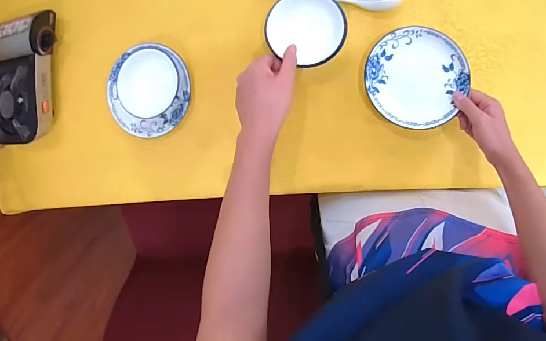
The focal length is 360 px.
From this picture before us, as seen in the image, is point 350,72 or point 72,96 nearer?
point 350,72

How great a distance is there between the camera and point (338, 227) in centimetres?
59.4

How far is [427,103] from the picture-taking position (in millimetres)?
504

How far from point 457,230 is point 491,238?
0.197ft

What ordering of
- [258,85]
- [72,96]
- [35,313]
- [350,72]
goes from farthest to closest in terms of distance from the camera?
[35,313], [72,96], [350,72], [258,85]

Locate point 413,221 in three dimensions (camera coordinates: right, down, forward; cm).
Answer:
(19.9, 7.2, 47.6)

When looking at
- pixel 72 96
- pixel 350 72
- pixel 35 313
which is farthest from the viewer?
pixel 35 313

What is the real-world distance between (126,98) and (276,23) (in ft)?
0.885

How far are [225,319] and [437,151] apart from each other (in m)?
0.443

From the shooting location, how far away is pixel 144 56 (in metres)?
0.523

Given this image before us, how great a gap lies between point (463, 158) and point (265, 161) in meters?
0.363

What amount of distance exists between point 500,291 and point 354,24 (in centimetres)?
44.4

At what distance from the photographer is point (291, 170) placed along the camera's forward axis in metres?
0.614

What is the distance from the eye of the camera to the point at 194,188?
2.139ft

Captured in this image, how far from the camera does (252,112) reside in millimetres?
454

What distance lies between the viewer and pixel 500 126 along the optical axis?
0.435 metres

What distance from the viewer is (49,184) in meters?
0.674

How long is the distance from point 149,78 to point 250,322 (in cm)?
39.6

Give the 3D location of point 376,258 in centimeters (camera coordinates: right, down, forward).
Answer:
(13.7, 11.7, 44.8)

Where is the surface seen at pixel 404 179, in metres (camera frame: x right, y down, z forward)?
(0.229, 0.013, 0.591)

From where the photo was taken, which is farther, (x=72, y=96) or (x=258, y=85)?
(x=72, y=96)

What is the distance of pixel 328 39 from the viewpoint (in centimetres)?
47.3

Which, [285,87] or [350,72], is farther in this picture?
[350,72]
